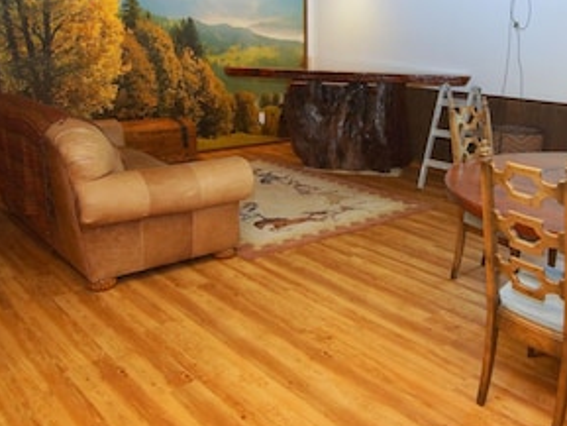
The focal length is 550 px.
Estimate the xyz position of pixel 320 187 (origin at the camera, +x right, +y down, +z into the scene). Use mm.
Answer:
(371, -239, 5046)

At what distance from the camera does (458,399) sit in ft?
6.89

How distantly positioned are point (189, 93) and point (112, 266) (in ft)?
12.2

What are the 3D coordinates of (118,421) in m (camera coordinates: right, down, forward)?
(-0.56, 0.74, 2.18)

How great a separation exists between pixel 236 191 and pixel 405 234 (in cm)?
127

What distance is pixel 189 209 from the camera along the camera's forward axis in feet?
10.7

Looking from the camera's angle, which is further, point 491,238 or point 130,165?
point 130,165

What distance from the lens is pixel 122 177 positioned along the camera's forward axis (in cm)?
304

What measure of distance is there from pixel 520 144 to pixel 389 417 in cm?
322

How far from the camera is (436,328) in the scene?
8.58 ft

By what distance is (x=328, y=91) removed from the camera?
5.51 m

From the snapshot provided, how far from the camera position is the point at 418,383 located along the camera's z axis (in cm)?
222

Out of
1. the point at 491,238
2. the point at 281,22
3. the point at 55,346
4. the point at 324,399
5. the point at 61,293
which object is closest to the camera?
the point at 491,238

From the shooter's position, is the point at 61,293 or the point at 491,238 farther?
the point at 61,293

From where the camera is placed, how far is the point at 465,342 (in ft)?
8.13

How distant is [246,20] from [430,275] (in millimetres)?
4657

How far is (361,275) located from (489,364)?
1281 mm

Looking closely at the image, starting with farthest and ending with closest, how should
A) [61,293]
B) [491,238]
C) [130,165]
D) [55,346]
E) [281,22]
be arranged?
[281,22] → [130,165] → [61,293] → [55,346] → [491,238]

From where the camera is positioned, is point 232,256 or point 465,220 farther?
point 232,256

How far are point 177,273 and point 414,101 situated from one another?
11.9 ft

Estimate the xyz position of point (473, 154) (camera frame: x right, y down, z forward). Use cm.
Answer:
(128, -39, 348)

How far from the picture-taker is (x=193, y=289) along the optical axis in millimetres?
3197

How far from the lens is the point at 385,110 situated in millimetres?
5361
